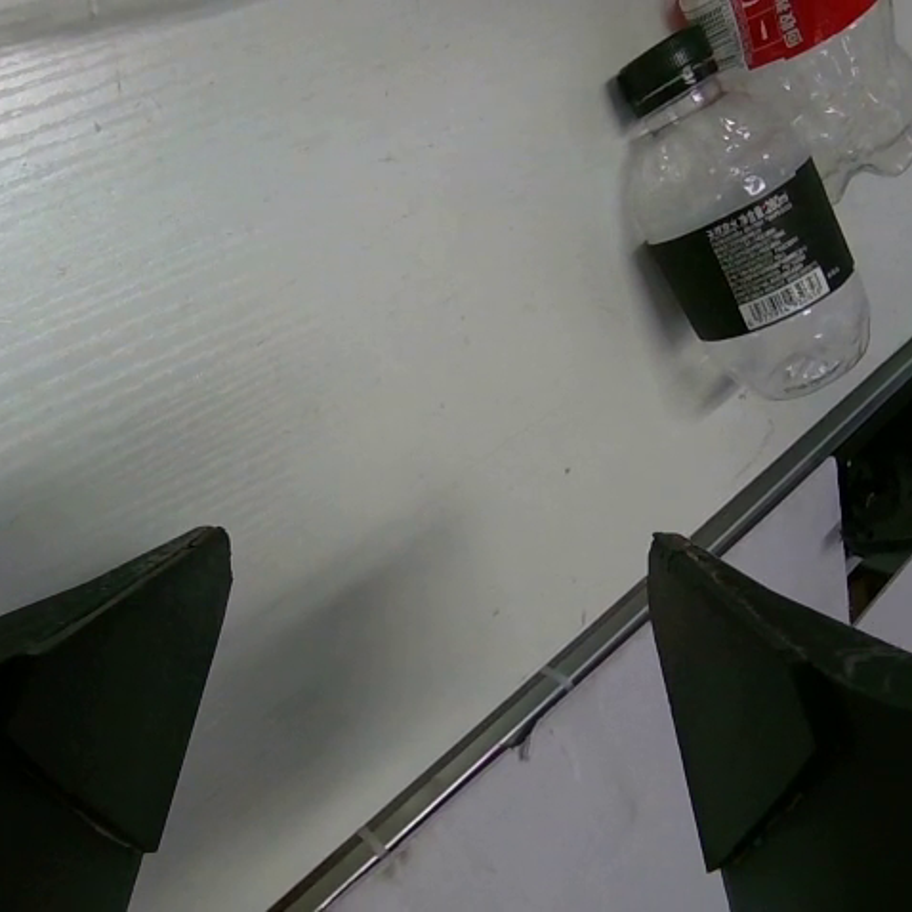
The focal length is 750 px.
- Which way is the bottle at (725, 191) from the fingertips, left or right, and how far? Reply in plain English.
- The horizontal offset in the image from the tool tip to the bottle at (725, 191) is 0.093 m right.
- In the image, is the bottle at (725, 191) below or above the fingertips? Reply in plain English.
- The bottle at (725, 191) appears above the fingertips in the image.
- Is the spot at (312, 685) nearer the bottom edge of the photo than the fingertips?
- Yes.
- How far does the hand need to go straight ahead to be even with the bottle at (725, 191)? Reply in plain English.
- The axial distance from the jaws to the bottle at (725, 191) is 0.149 m.
